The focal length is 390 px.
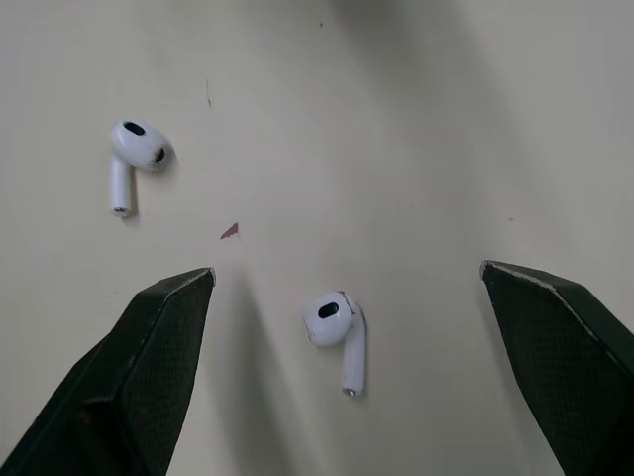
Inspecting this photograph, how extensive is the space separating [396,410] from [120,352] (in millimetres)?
80

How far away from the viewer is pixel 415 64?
0.133m

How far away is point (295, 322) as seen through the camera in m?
0.118

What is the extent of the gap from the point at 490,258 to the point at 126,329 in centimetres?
10.0

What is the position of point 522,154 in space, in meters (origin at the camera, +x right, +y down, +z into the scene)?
(0.066, -0.028, 0.126)

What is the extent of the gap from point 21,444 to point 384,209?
10.1 centimetres

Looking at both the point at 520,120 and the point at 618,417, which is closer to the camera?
the point at 618,417

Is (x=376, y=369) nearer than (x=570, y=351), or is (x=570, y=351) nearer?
(x=570, y=351)

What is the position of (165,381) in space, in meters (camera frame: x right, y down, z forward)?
(-0.028, 0.026, 0.072)

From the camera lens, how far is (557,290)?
2.89 inches

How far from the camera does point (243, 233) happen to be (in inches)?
4.88

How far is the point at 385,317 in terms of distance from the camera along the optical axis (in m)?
0.117

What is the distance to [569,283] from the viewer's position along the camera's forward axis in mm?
76

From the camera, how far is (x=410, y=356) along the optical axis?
11.4cm

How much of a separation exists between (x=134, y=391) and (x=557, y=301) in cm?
7.5

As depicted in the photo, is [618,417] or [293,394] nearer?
[618,417]

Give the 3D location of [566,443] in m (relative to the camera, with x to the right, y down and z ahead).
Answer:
(0.045, 0.037, 0.070)

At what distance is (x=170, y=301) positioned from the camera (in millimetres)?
74

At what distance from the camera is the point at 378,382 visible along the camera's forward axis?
0.114 meters

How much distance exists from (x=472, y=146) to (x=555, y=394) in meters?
0.081
